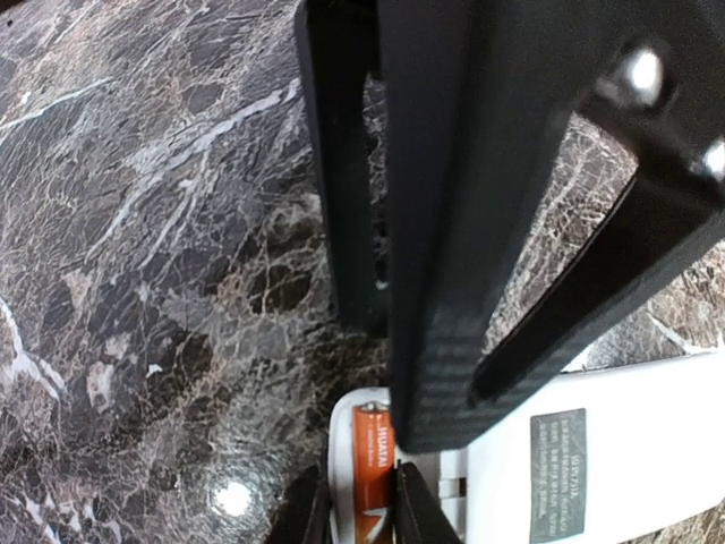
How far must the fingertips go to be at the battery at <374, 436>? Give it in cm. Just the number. 1.5
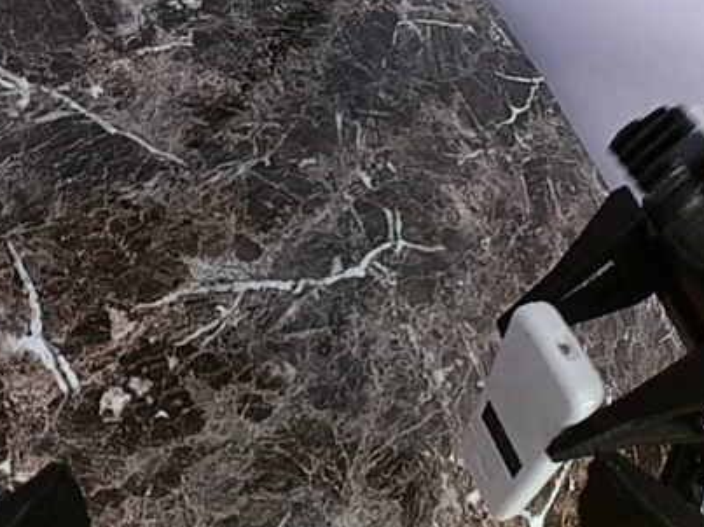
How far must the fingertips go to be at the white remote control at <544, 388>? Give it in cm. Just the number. 13.9
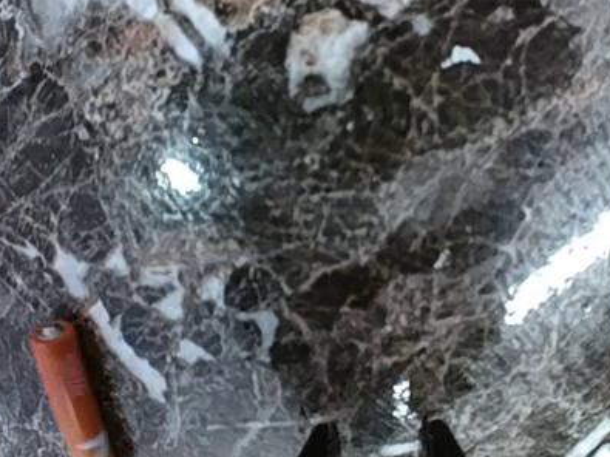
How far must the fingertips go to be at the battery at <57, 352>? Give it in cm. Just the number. 6.7
